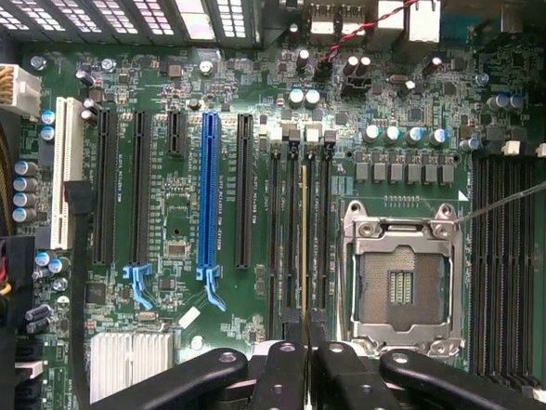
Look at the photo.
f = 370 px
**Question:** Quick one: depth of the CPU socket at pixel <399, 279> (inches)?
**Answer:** Approximately 8.6in

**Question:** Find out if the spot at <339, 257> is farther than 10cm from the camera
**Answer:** Yes

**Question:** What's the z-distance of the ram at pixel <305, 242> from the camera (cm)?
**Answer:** Approximately 21.6cm

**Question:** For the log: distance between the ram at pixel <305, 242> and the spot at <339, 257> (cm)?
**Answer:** Approximately 2.3cm

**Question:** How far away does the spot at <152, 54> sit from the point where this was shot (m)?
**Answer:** Approximately 0.224m

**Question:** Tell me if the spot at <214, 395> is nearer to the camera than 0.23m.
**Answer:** Yes

